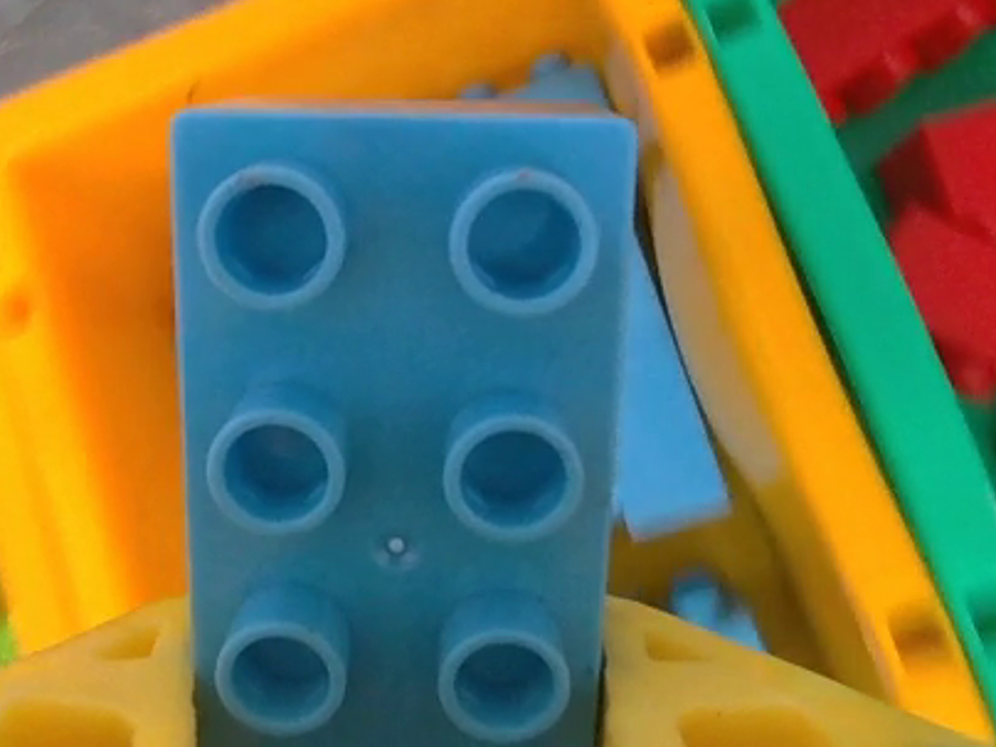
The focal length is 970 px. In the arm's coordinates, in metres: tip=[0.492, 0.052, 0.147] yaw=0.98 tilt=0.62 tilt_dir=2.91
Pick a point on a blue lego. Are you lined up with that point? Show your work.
Blue lego: at (405, 277)
Spot straight below the gripper: (415, 650)
Offset right in the picture ≈ 0.007 m
Offset up in the picture ≈ 0.032 m
Picture right, in the arm's axes = (cos(yaw), sin(yaw)) = (cos(0.98), sin(0.98)) = (0.557, 0.830)
Picture up, in the arm's axes = (-sin(yaw), cos(yaw)) = (-0.830, 0.557)
Move = offset right × picture right + offset up × picture up = 0.007 × (0.557, 0.830) + 0.032 × (-0.830, 0.557) = (-0.023, 0.024) m
New position = tip + move = (0.492, 0.052) + (-0.023, 0.024) = (0.469, 0.076) m
Length of the move = √((-0.023)² + 0.024²) = 0.033 m
Lined up (within 0.02 m)? 0.033 ≥ 0.02, so no
